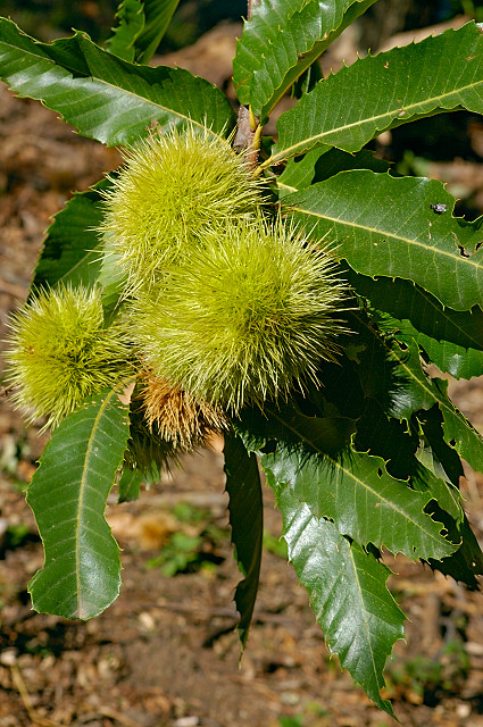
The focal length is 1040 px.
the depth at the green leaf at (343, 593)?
39.6 centimetres.
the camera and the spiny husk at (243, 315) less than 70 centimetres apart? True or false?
True.
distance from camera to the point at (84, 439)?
39.2 centimetres.
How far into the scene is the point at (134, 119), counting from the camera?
40.5 centimetres.
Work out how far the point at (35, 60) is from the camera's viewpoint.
39.8 centimetres.
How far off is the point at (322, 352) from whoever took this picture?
38.3 centimetres.
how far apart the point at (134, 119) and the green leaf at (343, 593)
20.0 centimetres.
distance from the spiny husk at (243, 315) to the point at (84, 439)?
8.2 centimetres.
